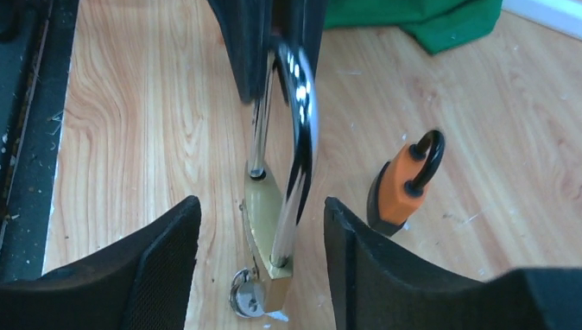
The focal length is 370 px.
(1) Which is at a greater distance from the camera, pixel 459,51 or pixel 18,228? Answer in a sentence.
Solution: The more distant is pixel 459,51.
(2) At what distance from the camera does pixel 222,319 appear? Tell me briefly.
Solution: Looks like 0.194m.
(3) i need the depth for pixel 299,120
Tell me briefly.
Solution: Depth: 0.089m.
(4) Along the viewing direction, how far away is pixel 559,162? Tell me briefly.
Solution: 0.296m or so.
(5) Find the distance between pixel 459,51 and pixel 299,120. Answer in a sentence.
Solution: It comes to 0.315m.
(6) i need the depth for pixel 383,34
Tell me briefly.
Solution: 0.340m.
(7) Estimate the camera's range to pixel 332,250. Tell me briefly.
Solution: Maybe 0.118m.
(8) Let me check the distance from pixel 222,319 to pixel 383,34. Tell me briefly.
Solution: approx 0.276m
